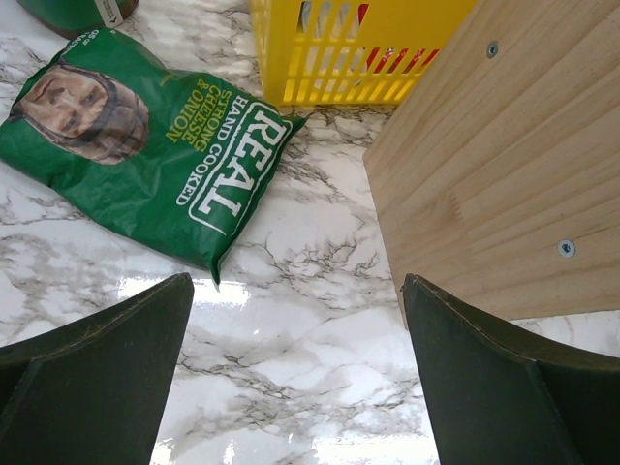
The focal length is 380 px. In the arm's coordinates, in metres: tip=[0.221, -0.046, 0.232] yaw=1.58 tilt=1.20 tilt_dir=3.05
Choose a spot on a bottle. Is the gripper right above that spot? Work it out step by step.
Bottle: at (70, 18)
Spot straight below the gripper: (249, 328)
Gap right in the image ≈ -0.189 m
Gap up in the image ≈ 0.286 m
Image right, in the arm's axes = (cos(yaw), sin(yaw)) = (cos(1.58), sin(1.58)) = (-0.009, 1.000)
Image up, in the arm's axes = (-sin(yaw), cos(yaw)) = (-1.000, -0.009)
Move = gap right × image right + gap up × image up = -0.189 × (-0.009, 1.000) + 0.286 × (-1.000, -0.009) = (-0.284, -0.192) m
Target = tip + move = (0.221, -0.046) + (-0.284, -0.192) = (-0.063, -0.238) m
Distance to move = √((-0.284)² + (-0.192)²) = 0.343 m
Lined up (within 0.02 m)? 0.343 ≥ 0.02, so no
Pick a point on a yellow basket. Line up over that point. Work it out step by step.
Yellow basket: at (327, 52)
Spot straight below the gripper: (249, 328)
Gap right in the image ≈ 0.051 m
Gap up in the image ≈ 0.240 m
Image right, in the arm's axes = (cos(yaw), sin(yaw)) = (cos(1.58), sin(1.58)) = (-0.009, 1.000)
Image up, in the arm's axes = (-sin(yaw), cos(yaw)) = (-1.000, -0.009)
Move = gap right × image right + gap up × image up = 0.051 × (-0.009, 1.000) + 0.240 × (-1.000, -0.009) = (-0.240, 0.049) m
Target = tip + move = (0.221, -0.046) + (-0.240, 0.049) = (-0.019, 0.003) m
Distance to move = √((-0.240)² + 0.049²) = 0.245 m
Lined up before the move (within 0.02 m)? 0.245 ≥ 0.02, so no
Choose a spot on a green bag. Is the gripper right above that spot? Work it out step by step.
Green bag: at (165, 154)
Spot straight below the gripper: (249, 328)
Gap right in the image ≈ -0.088 m
Gap up in the image ≈ 0.152 m
Image right, in the arm's axes = (cos(yaw), sin(yaw)) = (cos(1.58), sin(1.58)) = (-0.009, 1.000)
Image up, in the arm's axes = (-sin(yaw), cos(yaw)) = (-1.000, -0.009)
Move = gap right × image right + gap up × image up = -0.088 × (-0.009, 1.000) + 0.152 × (-1.000, -0.009) = (-0.151, -0.089) m
Target = tip + move = (0.221, -0.046) + (-0.151, -0.089) = (0.070, -0.135) m
Distance to move = √((-0.151)² + (-0.089)²) = 0.175 m
Lined up (within 0.02 m)? 0.175 ≥ 0.02, so no
